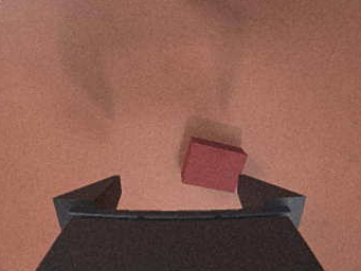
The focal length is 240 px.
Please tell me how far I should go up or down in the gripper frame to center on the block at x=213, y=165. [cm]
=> 0.2cm up
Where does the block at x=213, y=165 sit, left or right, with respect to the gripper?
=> right
